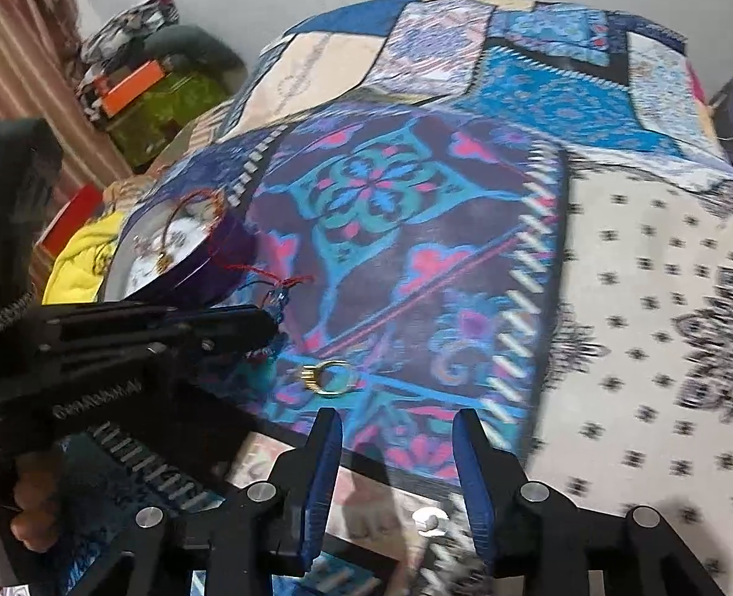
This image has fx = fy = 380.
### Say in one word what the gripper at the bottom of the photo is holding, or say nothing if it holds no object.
Nothing

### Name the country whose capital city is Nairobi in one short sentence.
Nairobi is the capital of Kenya.

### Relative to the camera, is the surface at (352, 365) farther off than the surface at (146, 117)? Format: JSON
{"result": false}

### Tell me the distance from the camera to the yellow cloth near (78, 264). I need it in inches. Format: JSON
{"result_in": 18.4}

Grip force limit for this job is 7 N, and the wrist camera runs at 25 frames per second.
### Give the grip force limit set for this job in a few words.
7 N

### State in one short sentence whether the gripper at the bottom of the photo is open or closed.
The gripper is open.

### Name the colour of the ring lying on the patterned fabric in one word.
Gold

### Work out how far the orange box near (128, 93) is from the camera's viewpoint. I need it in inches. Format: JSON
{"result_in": 45.3}

